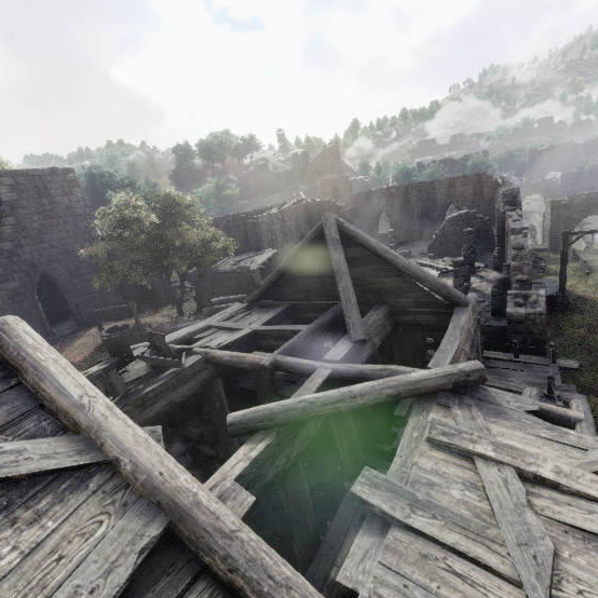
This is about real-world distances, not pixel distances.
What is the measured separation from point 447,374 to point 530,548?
2949 millimetres

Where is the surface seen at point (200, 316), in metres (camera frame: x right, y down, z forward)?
(-5.91, 1.09, 21.23)

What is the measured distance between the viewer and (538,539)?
372 centimetres

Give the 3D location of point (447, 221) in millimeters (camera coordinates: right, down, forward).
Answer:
(14005, -7235, 31771)

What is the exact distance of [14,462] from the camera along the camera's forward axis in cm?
333

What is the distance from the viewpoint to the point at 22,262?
20435 millimetres

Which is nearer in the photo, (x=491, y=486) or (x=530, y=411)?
(x=491, y=486)

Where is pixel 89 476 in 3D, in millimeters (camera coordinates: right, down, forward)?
(-2073, 1765, 3537)

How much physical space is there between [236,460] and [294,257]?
27.4 ft

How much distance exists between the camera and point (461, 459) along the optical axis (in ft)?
16.1

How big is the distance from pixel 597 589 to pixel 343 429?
221 inches

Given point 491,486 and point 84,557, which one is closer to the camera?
point 84,557

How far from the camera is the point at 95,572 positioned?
9.52 ft

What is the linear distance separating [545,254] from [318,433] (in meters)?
35.5

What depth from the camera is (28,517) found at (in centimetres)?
310

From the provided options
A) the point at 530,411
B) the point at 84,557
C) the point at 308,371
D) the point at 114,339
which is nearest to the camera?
the point at 84,557

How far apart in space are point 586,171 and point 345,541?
77487 millimetres

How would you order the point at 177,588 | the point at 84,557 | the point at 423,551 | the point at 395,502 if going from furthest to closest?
the point at 395,502
the point at 423,551
the point at 177,588
the point at 84,557

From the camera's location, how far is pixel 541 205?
2779 inches

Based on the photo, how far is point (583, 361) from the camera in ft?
48.2

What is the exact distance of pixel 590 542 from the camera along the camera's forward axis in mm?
3780

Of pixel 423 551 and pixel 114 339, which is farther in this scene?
pixel 114 339

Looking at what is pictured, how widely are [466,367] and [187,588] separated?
537cm
